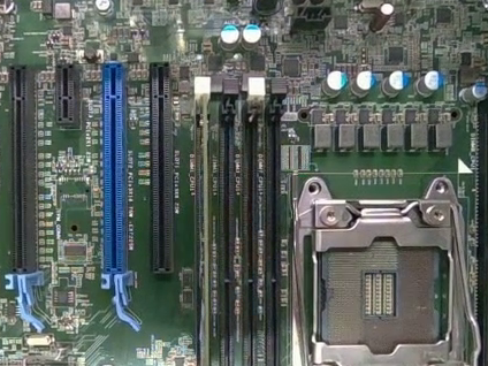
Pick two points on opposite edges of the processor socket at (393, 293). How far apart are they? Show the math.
True size ≈ 7.7 cm
Edge pixels: (292, 293), (469, 293)
Size in pixels = 469 − 292 = 177 px
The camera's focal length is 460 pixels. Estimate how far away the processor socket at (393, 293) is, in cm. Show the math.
Depth = focal length × true size ÷ size in pixels = 460 × 7.7 ÷ 177 = 20.0 cm
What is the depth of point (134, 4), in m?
0.201
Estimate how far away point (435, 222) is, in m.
0.194
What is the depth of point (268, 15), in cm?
20.0
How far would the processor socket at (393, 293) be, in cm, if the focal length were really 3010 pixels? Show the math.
Depth = focal length × true size ÷ size in pixels = 3010 × 7.7 ÷ 177 = 130.9 cm
